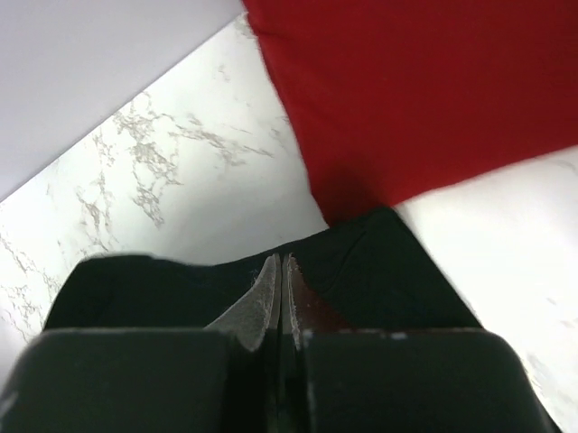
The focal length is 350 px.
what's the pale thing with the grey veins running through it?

it's a marble-look surface that the other things are lying on.

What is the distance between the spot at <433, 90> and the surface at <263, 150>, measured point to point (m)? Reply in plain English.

roughly 0.148 metres

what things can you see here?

a red cloth, a dark cloth, a tabletop and the gripper

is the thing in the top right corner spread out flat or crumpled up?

the part in view is spread out pretty flat.

